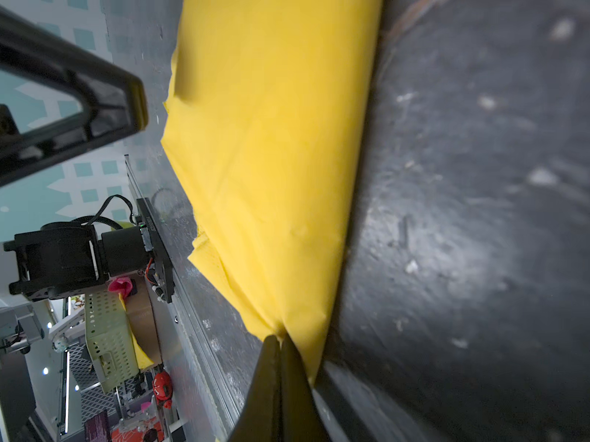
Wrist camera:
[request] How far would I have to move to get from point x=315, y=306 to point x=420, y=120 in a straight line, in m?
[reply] ~0.052m
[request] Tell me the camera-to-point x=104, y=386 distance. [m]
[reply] ~0.620m
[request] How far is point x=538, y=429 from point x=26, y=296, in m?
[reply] ~0.406m
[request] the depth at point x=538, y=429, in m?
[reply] ~0.044m
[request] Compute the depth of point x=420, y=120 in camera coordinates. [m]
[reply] ~0.046m
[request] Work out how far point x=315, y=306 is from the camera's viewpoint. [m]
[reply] ~0.073m
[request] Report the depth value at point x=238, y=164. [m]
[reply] ~0.077m
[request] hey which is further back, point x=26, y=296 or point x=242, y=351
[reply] point x=26, y=296
